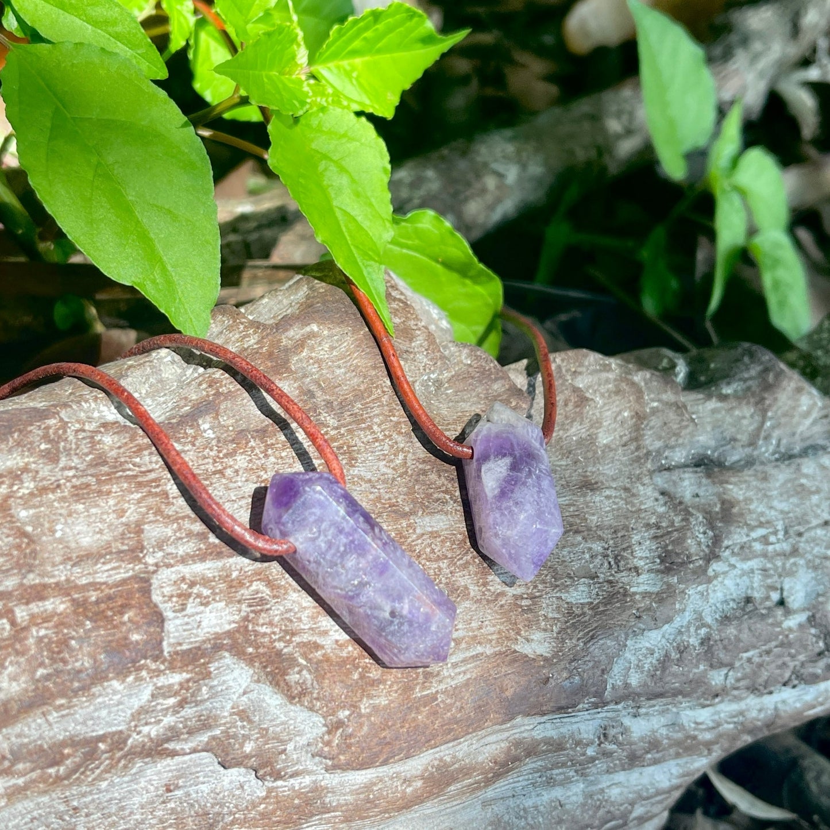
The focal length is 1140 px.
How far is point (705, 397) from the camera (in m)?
0.22
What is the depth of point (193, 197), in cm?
16.5
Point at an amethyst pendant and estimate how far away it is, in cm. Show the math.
Position in the image: (360, 570)
Edge pixels: (274, 477), (445, 660)
Span in the image = sqrt((445 - 274)**2 + (660 - 477)**2) = 250 px
Actual span ~ 3.7 cm
Depth = focal length * actual span / span in the image = 1140 * 3.7 / 250 = 16.9 cm
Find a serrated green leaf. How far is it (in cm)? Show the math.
Position in the image: (339, 190)
Edge pixels: (306, 114), (391, 329)
Span in the image = sqrt((391 - 306)**2 + (329 - 114)**2) = 231 px
Actual span ~ 3.6 cm
Depth = focal length * actual span / span in the image = 1140 * 3.6 / 231 = 17.8 cm
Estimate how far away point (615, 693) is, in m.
0.20
